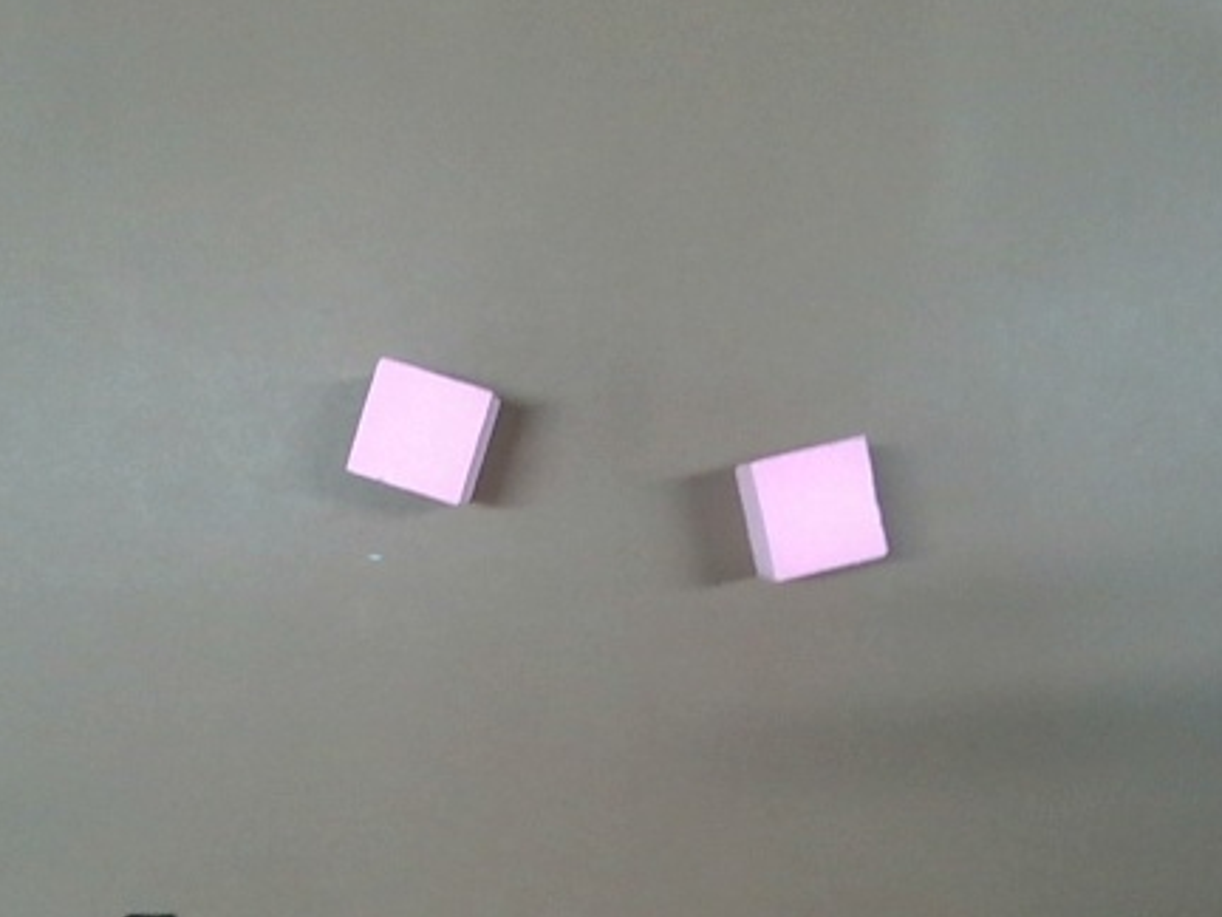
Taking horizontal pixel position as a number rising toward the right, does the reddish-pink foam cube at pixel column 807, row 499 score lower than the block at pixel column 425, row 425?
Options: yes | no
no

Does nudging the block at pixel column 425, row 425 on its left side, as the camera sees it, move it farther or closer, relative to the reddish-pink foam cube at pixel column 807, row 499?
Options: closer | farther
closer

